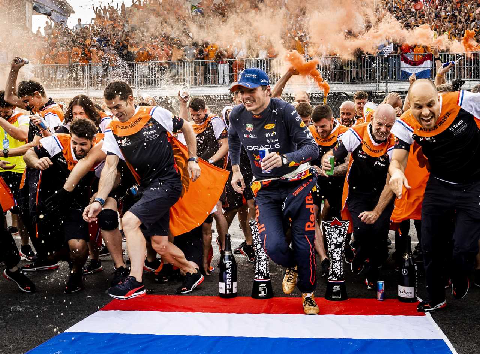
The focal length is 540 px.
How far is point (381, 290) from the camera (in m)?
4.891
